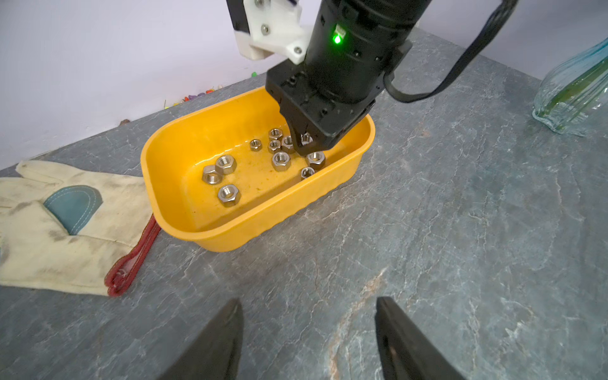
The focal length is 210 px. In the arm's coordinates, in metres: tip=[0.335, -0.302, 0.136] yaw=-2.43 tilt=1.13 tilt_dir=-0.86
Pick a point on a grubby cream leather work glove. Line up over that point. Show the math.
Grubby cream leather work glove: pixel (79, 230)
Spot straight below the gripper: (308, 336)
Gap right in the image ≈ -0.259 m
Gap up in the image ≈ 0.095 m
Image right, in the arm's axes = (cos(yaw), sin(yaw)) = (cos(-2.43), sin(-2.43)) = (-0.757, -0.653)
Image up, in the arm's axes = (-sin(yaw), cos(yaw)) = (0.653, -0.757)
Move = gap right * image right + gap up * image up = -0.259 * (-0.757, -0.653) + 0.095 * (0.653, -0.757) = (0.258, 0.097) m
Target = tip + move = (0.335, -0.302) + (0.258, 0.097) = (0.593, -0.205) m
Length of the move = sqrt(0.258^2 + 0.097^2) = 0.276 m
Already lined up (within 0.02 m)? 0.276 >= 0.02, so no
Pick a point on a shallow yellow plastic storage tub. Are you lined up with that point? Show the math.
Shallow yellow plastic storage tub: pixel (216, 131)
Spot straight below the gripper: (308, 336)
Gap right in the image ≈ -0.122 m
Gap up in the image ≈ 0.216 m
Image right, in the arm's axes = (cos(yaw), sin(yaw)) = (cos(-2.43), sin(-2.43)) = (-0.757, -0.653)
Image up, in the arm's axes = (-sin(yaw), cos(yaw)) = (0.653, -0.757)
Move = gap right * image right + gap up * image up = -0.122 * (-0.757, -0.653) + 0.216 * (0.653, -0.757) = (0.233, -0.084) m
Target = tip + move = (0.335, -0.302) + (0.233, -0.084) = (0.568, -0.386) m
Length of the move = sqrt(0.233^2 + (-0.084)^2) = 0.248 m
Lined up (within 0.02 m)? 0.248 >= 0.02, so no
